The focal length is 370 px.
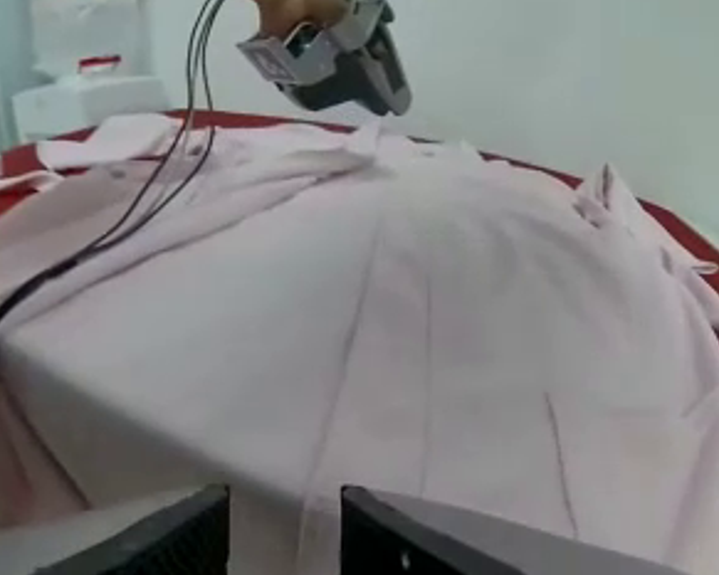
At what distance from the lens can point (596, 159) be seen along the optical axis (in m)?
0.716

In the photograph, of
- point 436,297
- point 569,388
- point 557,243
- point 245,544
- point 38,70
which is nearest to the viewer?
point 245,544

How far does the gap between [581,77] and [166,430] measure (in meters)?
0.873

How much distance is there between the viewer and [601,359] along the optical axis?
203mm

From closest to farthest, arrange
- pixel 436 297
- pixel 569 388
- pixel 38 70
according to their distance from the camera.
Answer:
pixel 569 388
pixel 436 297
pixel 38 70

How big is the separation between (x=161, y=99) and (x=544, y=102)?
88.6 cm

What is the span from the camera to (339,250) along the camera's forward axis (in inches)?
10.25

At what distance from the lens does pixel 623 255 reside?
338mm

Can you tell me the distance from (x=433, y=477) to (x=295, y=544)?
54 mm

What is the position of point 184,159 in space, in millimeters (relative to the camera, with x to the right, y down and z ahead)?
(-185, -143, 365)

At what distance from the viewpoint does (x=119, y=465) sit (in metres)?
0.129

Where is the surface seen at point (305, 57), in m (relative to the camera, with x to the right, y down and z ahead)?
(-0.041, -0.204, 0.303)

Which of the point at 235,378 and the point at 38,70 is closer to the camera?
the point at 235,378

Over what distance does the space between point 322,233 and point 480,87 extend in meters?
0.632

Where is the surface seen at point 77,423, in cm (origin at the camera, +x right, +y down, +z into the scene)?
(-12.4, 6.1, 13.1)

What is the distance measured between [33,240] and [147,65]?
2.891ft

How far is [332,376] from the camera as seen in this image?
0.160 meters

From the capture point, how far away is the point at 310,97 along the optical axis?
1.231 feet

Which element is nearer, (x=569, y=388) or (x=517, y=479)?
(x=517, y=479)

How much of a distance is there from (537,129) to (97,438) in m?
0.855

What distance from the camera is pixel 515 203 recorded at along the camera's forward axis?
422mm

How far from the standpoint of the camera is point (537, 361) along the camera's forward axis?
193 mm
